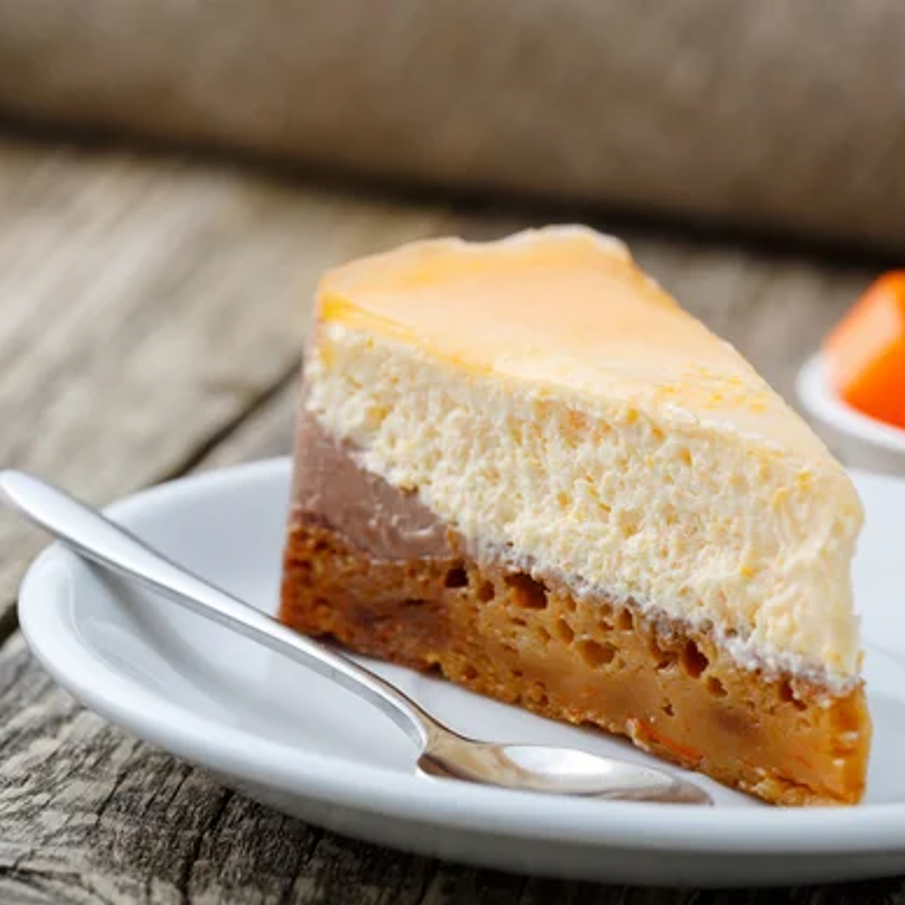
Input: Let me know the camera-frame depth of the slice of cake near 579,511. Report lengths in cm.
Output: Approx. 50 cm
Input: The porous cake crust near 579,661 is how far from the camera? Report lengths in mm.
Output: Approx. 506 mm
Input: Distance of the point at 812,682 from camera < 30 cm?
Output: No
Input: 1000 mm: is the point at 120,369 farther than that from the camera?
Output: No
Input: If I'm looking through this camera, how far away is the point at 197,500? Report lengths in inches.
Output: Approx. 22 in
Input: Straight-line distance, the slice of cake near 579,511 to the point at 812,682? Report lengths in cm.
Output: Approx. 5 cm
